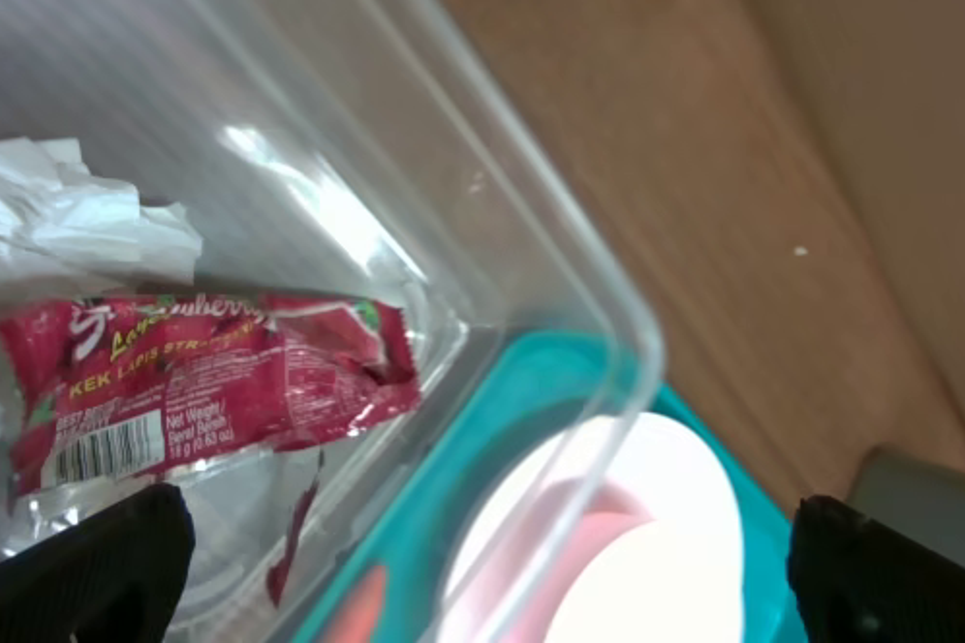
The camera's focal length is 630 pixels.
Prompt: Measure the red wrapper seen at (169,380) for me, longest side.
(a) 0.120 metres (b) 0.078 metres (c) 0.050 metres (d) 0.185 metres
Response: (a) 0.120 metres

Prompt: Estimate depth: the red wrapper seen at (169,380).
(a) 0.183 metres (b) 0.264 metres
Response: (a) 0.183 metres

